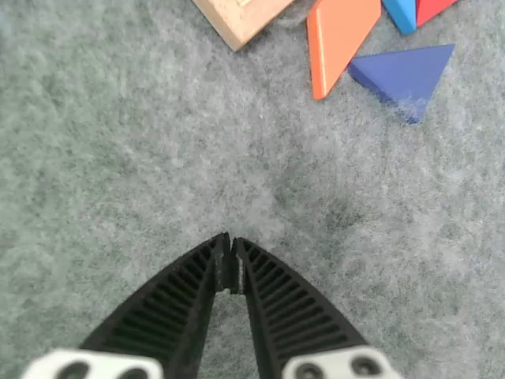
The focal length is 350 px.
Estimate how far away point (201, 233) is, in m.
0.131
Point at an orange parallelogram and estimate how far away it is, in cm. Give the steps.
Pixel: (339, 35)
Opposite edges: (306, 22), (355, 54)
Size in pixels = √((355 - 306)² + (54 - 22)²) = 59 px
Actual size ≈ 2.4 cm
Distance = focal length × actual size / size in pixels = 350 × 2.4 / 59 = 14.2 cm
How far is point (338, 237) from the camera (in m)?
0.158
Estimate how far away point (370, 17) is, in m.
0.150
